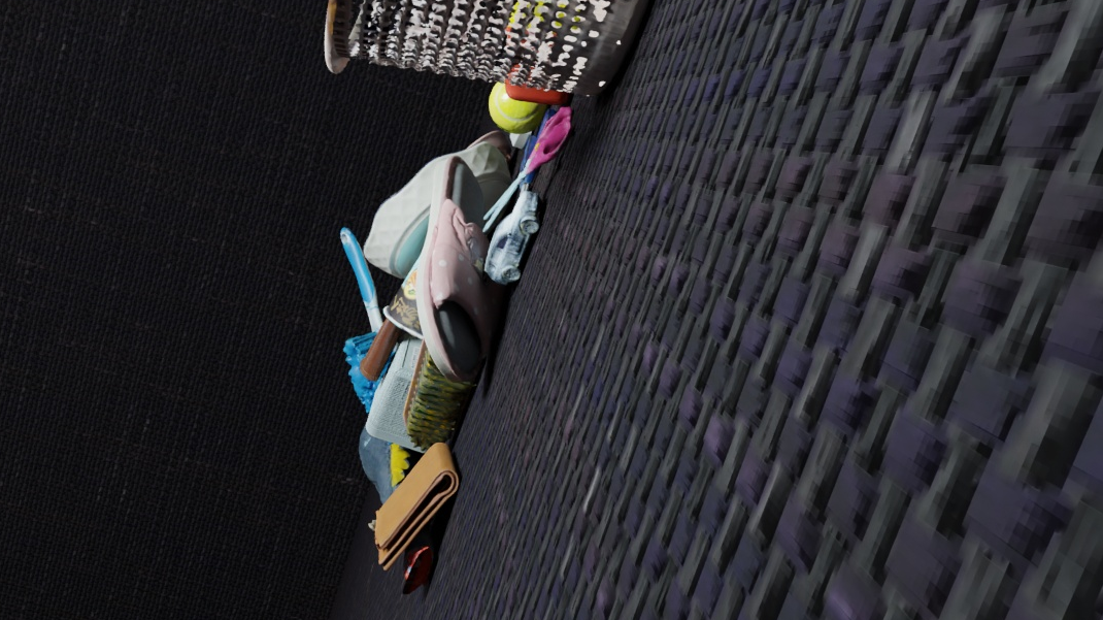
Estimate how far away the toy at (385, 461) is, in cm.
137.4
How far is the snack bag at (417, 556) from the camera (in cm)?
86.3
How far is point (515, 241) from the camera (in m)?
0.817
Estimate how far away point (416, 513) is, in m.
0.869
